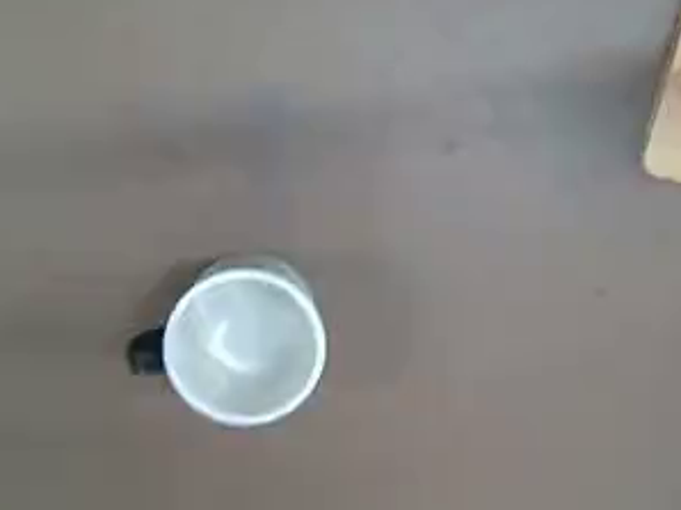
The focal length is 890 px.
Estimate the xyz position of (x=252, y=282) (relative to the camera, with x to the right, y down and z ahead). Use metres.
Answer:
(-0.057, 0.018, 0.573)

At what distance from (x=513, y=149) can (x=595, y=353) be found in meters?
0.156

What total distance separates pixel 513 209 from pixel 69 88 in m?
0.303

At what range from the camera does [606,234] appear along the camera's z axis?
1.995 feet

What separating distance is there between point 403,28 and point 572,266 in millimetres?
197

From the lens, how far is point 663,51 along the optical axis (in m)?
0.588

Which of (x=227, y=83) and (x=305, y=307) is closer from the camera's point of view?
(x=305, y=307)

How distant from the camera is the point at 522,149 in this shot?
596 millimetres

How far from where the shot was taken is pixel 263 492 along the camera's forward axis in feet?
2.072

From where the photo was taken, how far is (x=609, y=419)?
631mm

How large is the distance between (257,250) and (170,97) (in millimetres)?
115

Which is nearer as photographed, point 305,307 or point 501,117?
point 305,307

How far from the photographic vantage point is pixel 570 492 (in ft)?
2.100

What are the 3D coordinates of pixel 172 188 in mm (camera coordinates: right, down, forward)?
(-112, -43, 592)

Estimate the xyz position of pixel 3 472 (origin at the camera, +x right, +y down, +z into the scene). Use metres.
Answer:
(-0.242, 0.156, 0.622)

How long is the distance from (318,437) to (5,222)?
10.27 inches

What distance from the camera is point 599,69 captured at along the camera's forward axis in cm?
58.8

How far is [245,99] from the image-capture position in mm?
584

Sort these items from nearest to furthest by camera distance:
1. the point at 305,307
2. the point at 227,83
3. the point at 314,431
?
the point at 305,307
the point at 227,83
the point at 314,431

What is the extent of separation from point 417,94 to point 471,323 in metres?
0.160

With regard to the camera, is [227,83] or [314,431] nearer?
[227,83]

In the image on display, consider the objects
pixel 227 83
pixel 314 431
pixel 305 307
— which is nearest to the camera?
pixel 305 307

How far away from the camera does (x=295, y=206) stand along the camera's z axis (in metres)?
0.597
